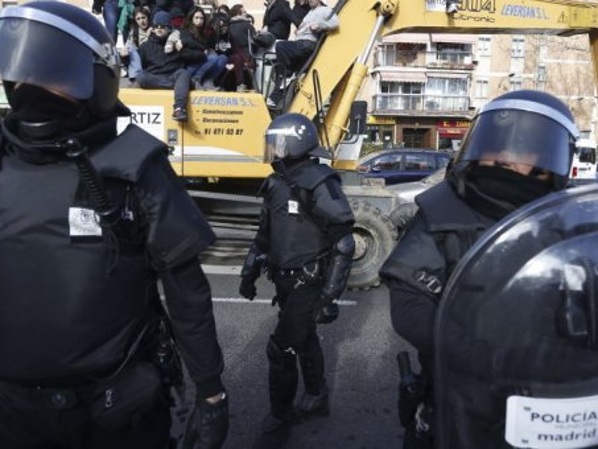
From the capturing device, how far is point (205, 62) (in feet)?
20.5

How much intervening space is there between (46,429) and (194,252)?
66cm

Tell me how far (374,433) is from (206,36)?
4957 mm

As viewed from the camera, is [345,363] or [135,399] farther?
[345,363]

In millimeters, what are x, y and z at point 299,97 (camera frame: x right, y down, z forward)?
(1, -1512, 6566)

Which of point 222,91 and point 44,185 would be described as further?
point 222,91

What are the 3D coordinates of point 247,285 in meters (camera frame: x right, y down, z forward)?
(-0.32, 0.39, 3.48)

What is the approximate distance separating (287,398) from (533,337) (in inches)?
90.2

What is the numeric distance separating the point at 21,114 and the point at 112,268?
1.74 ft

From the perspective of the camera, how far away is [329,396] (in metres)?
3.58

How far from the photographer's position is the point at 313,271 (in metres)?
3.20

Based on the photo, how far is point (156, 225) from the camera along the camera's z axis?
5.28ft

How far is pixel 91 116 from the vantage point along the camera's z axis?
1686mm

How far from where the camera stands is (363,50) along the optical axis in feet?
21.6

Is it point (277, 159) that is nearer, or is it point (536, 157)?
point (536, 157)

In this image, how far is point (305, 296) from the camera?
126 inches

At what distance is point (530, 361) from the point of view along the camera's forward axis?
104 cm

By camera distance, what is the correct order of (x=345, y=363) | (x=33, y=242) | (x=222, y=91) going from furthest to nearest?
(x=222, y=91) > (x=345, y=363) > (x=33, y=242)

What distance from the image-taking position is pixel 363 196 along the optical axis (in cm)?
675

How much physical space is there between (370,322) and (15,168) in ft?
12.8

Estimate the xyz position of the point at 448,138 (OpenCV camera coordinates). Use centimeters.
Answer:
(1084, -628, 4023)

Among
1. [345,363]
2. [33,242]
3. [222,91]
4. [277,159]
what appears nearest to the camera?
[33,242]

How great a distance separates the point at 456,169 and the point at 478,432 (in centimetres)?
91
